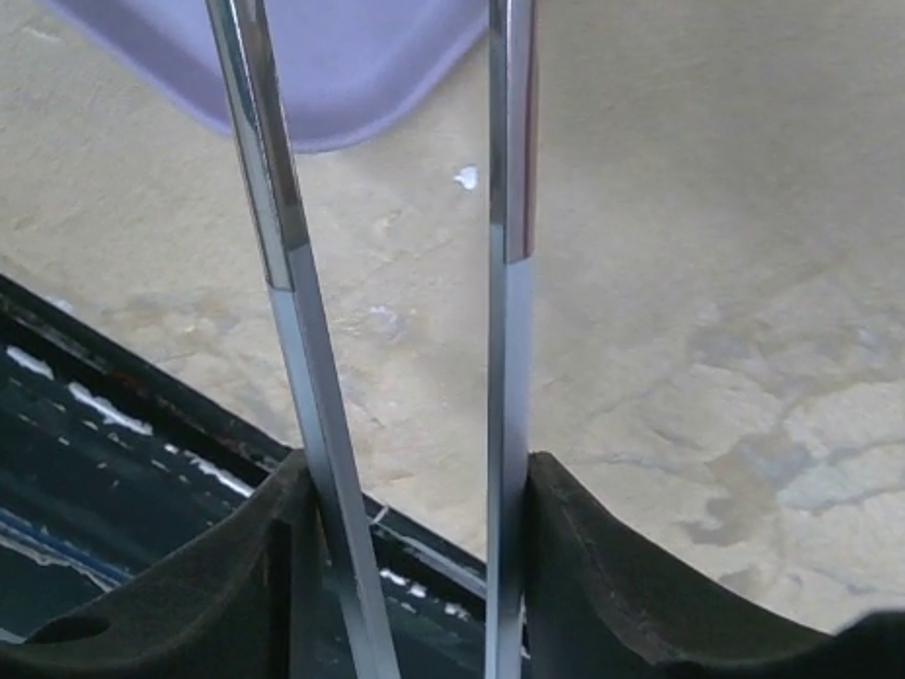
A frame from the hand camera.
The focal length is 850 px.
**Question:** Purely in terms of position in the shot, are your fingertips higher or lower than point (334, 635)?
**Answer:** In the shot, the fingertips appear higher than point (334, 635).

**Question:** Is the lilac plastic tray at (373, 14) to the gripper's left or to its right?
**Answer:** That's left.

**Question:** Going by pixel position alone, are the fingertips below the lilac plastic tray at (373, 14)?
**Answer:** Yes.

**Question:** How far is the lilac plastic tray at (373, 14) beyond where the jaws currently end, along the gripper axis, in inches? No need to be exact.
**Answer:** Around 3 in forward.

